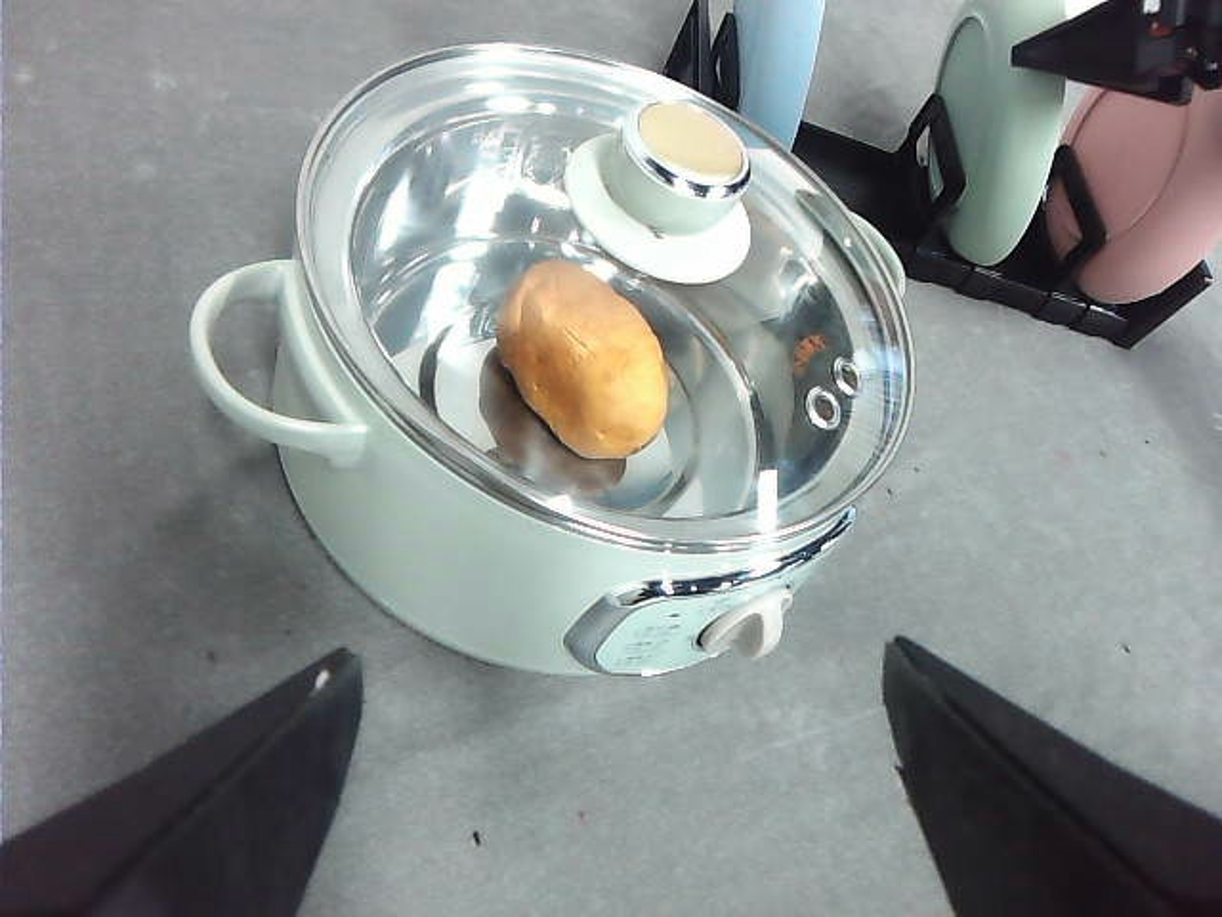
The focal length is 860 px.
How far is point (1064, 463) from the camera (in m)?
0.59
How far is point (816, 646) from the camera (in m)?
0.44
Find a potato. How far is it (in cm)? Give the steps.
Position in the image: (583, 358)
Edges: (518, 283), (653, 437)
Size in the image = √((653 - 518)² + (437 - 283)²) = 205 px
True size ≈ 8.7 cm
Depth = focal length · true size / size in the image = 860 · 8.7 / 205 = 36.5 cm
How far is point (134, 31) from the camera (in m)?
0.50
